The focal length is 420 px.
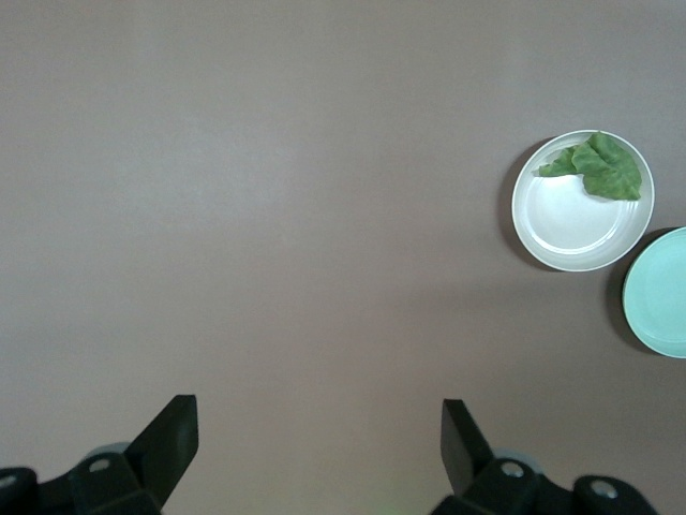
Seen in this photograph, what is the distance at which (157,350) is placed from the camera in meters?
0.652

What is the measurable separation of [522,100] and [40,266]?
0.762 metres

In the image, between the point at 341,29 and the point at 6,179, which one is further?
the point at 6,179

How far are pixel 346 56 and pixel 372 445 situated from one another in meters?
0.592

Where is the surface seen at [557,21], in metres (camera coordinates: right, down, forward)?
(0.292, -0.331, 0.568)

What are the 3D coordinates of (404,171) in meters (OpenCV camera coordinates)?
(0.084, -0.132, 0.603)

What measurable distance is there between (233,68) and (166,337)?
416 mm

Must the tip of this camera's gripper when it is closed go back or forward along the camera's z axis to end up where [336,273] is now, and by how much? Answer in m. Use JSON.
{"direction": "forward", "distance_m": 0.463}

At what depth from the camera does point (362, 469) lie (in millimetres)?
673

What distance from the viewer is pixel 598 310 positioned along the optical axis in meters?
0.626

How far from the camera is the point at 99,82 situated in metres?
0.594

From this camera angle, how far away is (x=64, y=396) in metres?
0.667

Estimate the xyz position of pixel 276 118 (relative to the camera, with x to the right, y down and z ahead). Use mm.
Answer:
(-101, -206, 596)

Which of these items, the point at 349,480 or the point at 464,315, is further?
the point at 349,480

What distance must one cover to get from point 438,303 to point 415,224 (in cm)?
12.4

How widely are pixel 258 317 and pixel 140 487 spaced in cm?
54.1

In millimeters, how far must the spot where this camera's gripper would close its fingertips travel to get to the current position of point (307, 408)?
527

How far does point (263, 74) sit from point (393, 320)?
406mm

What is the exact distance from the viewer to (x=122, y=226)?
0.625 metres

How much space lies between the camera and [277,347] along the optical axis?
0.647m

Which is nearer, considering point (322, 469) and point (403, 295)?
point (403, 295)

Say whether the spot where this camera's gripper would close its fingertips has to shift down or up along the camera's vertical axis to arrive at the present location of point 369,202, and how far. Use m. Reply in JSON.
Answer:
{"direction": "up", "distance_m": 0.150}

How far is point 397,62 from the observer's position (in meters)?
0.581

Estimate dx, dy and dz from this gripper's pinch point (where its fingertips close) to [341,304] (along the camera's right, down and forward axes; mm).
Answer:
(3, 2, 470)

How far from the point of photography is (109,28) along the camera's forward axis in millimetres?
583
